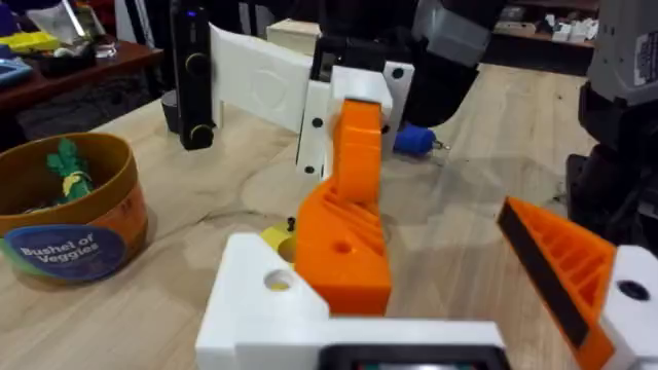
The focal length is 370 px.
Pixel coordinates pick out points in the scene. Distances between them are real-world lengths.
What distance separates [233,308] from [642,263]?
156mm

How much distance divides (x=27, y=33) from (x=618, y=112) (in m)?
1.84

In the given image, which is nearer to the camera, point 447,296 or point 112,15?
point 447,296

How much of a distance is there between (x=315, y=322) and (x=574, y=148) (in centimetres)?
60.7

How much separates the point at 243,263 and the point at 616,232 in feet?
1.37

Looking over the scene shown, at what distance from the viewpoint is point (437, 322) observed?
10.5 cm

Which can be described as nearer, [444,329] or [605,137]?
[444,329]

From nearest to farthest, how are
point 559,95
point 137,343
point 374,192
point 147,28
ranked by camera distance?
point 374,192 < point 137,343 < point 559,95 < point 147,28

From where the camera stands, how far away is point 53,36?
4.586ft

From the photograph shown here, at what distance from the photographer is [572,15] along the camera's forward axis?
156.8cm

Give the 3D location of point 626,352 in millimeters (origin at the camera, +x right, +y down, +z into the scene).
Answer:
(94, 51, 117)

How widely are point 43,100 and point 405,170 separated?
1.11 m

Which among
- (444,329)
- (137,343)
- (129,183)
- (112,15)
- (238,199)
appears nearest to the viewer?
(444,329)

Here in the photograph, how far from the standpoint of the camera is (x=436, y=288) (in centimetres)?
35.7

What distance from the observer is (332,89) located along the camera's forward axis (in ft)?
0.68

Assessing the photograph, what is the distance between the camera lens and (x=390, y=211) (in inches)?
17.70

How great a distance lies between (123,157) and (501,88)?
27.42 inches

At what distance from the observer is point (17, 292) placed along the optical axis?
0.35 meters

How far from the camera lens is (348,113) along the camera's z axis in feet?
0.63

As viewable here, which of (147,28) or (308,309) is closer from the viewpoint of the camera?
(308,309)

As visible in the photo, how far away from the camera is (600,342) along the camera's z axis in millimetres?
127

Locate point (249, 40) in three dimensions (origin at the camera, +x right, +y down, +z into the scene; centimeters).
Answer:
(-5.8, -11.2, 28.4)

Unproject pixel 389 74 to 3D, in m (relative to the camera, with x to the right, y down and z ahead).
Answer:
(0.041, -0.074, 0.244)
